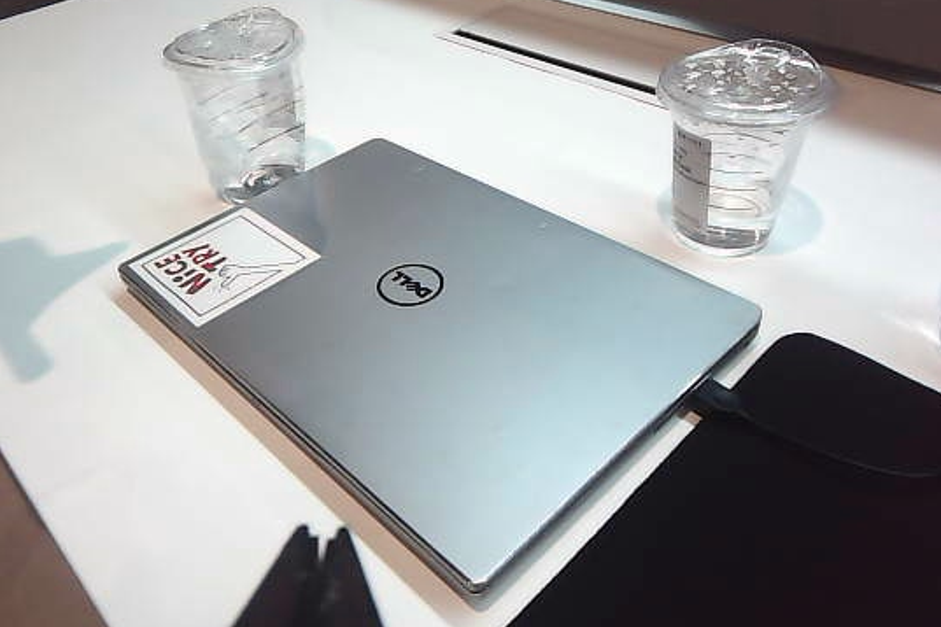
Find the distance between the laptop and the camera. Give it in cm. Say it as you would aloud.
Forty-three centimetres.
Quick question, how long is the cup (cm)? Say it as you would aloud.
Twelve centimetres.
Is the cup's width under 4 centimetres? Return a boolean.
False
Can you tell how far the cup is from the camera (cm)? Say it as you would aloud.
Fifty-five centimetres.
